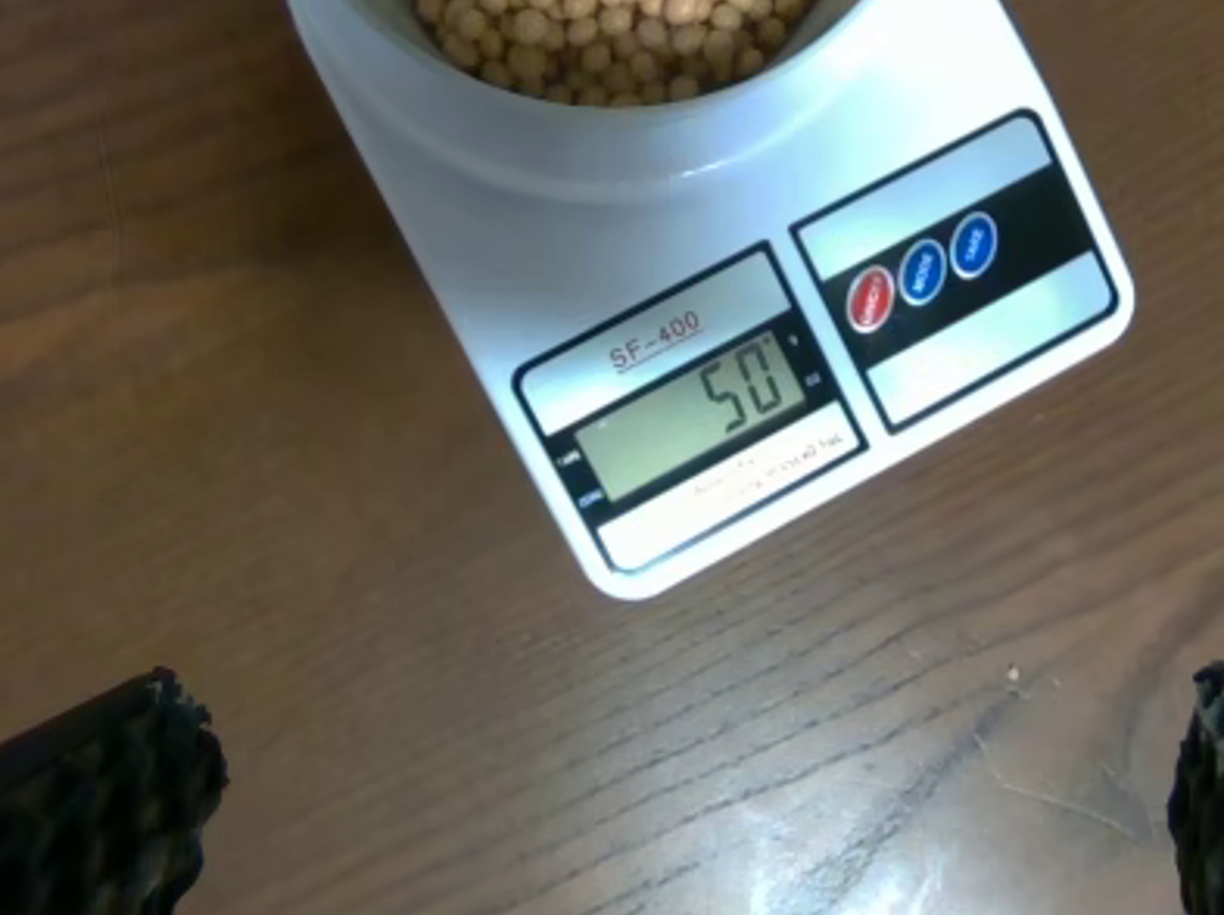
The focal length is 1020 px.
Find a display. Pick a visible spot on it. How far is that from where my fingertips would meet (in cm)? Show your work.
Where the fingertips would meet: at (692, 751), depth ≈ 9.5 cm
Display: at (733, 393), depth ≈ 23.7 cm
Ahead = object depth - fingertip depth = 23.7 - 9.5 = 14.2 cm
Right of the fingertips ≈ 0.8 cm
Down from the fingertips ≈ -3.4 cm
Straight-line distance = sqrt(ahead^2 + right^2 + down^2) = sqrt(14.2^2 + 0.8^2 + (-3.4)^2) = 14.6 cm
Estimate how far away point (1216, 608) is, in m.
0.264
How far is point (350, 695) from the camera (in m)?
0.244
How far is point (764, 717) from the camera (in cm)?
25.2
